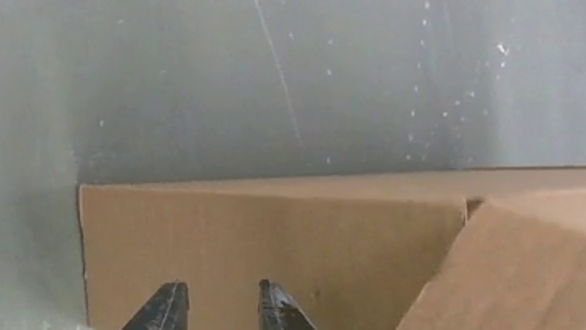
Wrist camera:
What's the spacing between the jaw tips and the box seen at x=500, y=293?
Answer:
I estimate 0.065 m.
